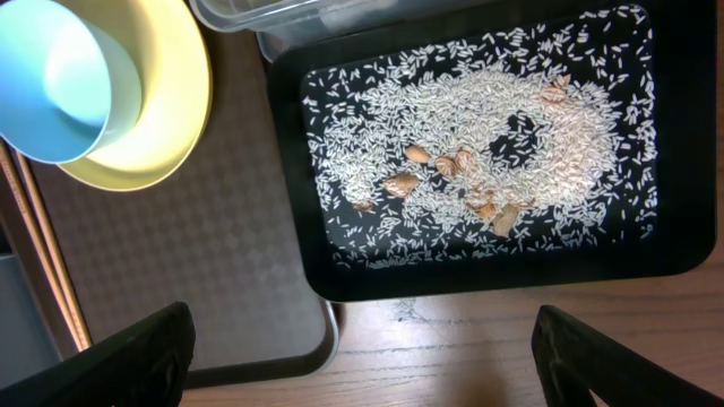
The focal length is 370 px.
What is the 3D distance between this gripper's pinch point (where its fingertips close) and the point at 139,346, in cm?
4.9

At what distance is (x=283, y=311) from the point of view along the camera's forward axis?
0.33m

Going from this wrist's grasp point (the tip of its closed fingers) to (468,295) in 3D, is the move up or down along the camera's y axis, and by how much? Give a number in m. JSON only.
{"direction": "down", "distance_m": 0.042}

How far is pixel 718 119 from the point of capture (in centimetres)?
23.8

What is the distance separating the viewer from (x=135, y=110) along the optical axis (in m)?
0.30

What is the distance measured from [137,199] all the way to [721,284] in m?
0.48

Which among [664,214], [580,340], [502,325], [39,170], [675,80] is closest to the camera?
[580,340]

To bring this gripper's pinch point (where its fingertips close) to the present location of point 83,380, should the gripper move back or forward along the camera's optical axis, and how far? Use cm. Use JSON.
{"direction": "back", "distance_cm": 3.4}

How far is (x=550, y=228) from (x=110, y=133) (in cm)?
34.6

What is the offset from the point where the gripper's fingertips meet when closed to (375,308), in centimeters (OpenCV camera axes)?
(1.4, 5.6, 22.1)

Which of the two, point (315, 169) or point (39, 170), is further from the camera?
point (39, 170)

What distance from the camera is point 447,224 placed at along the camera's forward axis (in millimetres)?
288

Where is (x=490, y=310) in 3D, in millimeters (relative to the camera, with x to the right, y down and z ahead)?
(107, 89, 299)

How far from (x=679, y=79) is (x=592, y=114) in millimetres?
51

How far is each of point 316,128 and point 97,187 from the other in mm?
200

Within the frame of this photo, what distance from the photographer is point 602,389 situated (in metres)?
0.07

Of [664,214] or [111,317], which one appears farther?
[111,317]

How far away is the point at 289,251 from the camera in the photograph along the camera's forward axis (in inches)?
12.54

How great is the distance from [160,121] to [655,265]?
395 millimetres

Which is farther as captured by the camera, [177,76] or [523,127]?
[177,76]

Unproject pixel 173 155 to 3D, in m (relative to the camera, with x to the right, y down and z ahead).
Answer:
(-0.160, -0.040, 0.315)

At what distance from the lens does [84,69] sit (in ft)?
1.03

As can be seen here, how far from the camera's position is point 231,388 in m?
0.36

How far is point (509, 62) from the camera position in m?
0.26

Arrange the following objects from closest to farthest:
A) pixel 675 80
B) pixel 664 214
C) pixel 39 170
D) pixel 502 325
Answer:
pixel 675 80 < pixel 664 214 < pixel 502 325 < pixel 39 170

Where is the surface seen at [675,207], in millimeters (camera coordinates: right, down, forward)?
(219, 4, 251)

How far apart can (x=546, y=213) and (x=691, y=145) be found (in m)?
0.10
